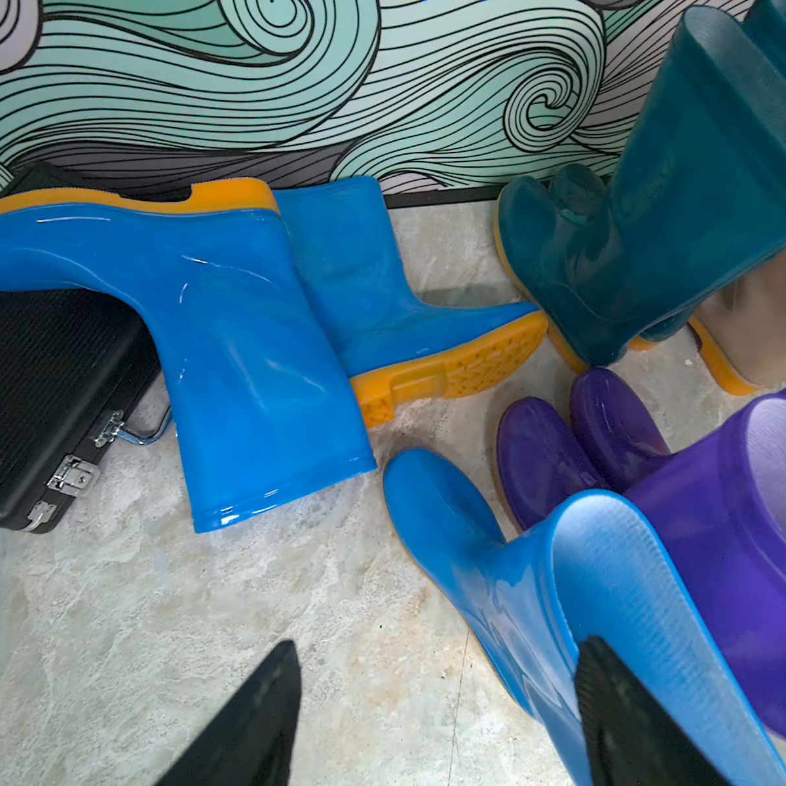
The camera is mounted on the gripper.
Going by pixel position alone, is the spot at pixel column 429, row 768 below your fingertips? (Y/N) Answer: Y.
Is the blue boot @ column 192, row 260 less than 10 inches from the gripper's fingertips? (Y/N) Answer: N.
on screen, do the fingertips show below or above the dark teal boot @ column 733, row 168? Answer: Below.
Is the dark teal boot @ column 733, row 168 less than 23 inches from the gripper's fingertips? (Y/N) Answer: Y.
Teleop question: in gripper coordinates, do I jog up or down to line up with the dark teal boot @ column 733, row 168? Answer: Up.
